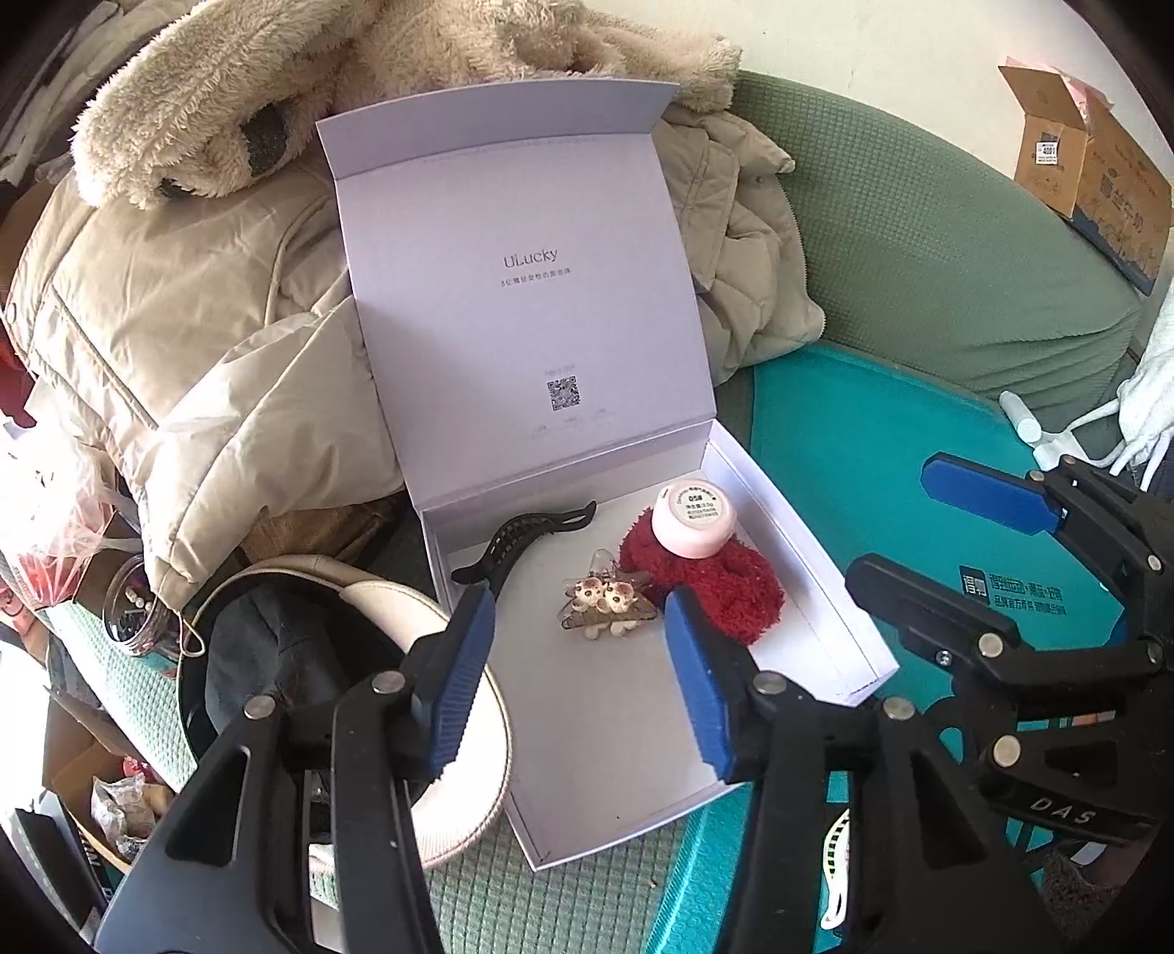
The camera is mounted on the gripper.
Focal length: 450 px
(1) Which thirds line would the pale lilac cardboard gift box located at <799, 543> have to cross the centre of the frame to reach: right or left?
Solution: Left.
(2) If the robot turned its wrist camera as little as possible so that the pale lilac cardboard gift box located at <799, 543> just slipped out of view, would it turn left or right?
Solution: Left.
